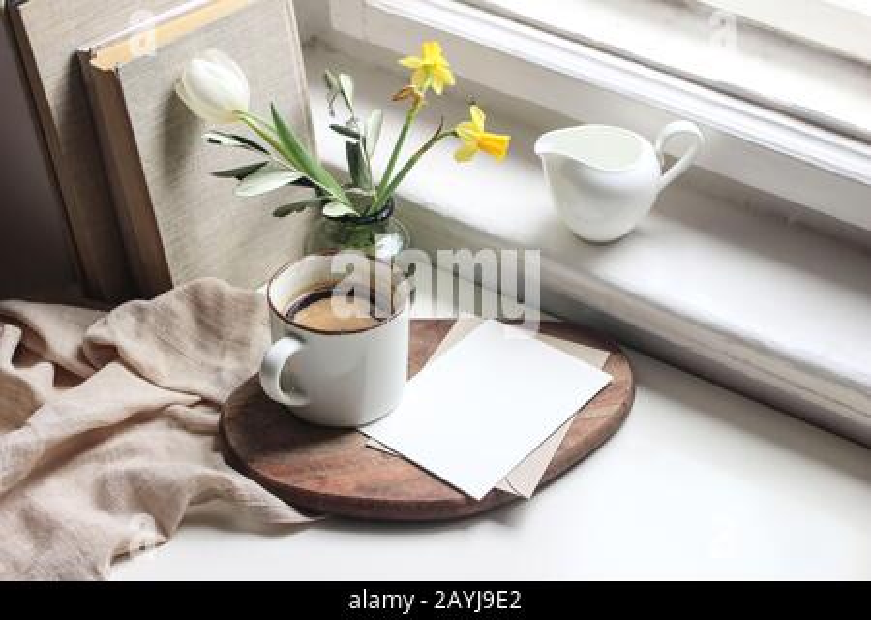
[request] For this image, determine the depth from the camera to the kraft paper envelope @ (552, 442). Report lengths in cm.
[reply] around 111.8cm
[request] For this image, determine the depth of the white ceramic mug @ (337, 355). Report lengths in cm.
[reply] around 108.5cm
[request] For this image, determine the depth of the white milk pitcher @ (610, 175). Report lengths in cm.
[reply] around 116.5cm
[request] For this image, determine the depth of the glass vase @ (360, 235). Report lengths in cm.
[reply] around 121.1cm
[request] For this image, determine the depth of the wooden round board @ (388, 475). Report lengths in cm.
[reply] around 109.7cm
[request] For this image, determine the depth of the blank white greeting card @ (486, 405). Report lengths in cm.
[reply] around 114.5cm
